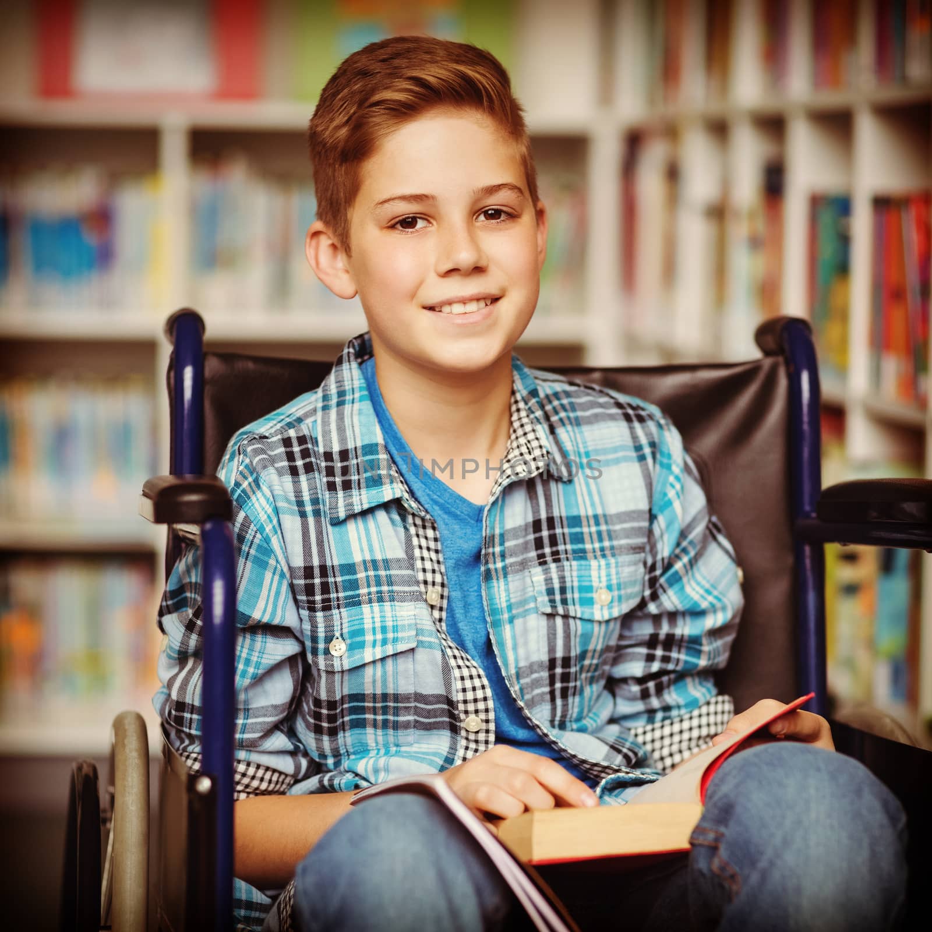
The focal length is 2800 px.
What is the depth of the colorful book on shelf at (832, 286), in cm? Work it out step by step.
Endpoints: (829, 194), (829, 372)
Real span ~ 15.9 cm
Span in pixels = 372 - 194 = 178 px
Depth = focal length * real span / span in pixels = 2800 * 15.9 / 178 = 250.1 cm
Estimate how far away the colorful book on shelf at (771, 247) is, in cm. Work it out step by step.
Endpoints: (773, 159), (770, 316)
Real span ~ 14.9 cm
Span in pixels = sqrt((773 - 770)**2 + (316 - 159)**2) = 157 px
Depth = focal length * real span / span in pixels = 2800 * 14.9 / 157 = 265.7 cm
